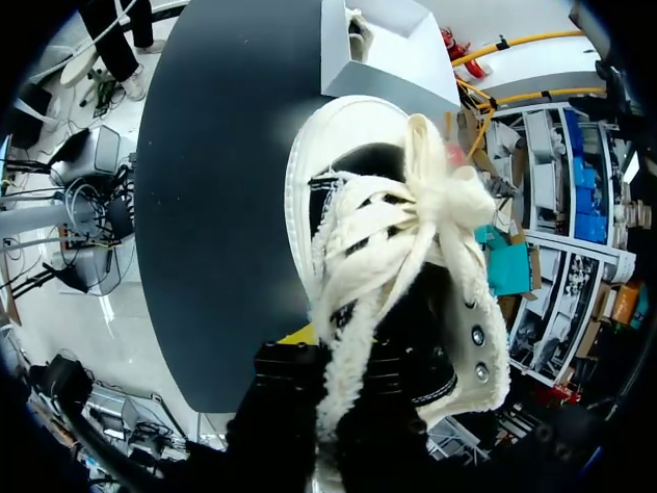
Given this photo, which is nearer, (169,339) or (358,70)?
(358,70)

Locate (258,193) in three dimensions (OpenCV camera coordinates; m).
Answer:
(-0.131, -0.097, 0.385)

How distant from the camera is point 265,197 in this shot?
1.283 ft

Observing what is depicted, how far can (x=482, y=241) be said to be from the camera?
1121 mm

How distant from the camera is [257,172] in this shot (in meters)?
0.376

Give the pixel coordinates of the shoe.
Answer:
(390,247)

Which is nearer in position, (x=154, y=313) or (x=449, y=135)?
(x=154, y=313)

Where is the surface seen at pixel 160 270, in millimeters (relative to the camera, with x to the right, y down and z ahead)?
(-329, 49, 336)

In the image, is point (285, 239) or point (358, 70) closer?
point (358, 70)

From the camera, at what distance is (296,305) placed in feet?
1.481

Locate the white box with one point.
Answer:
(385, 43)

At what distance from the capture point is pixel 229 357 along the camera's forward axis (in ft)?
1.362

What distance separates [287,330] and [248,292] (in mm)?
123

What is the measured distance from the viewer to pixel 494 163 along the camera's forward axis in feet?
5.178

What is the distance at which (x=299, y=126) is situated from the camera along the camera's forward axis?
1.269 ft

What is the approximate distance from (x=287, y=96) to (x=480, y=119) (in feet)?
7.109

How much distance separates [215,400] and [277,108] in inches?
28.18

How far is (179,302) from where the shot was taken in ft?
1.176

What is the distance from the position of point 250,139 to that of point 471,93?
2131mm
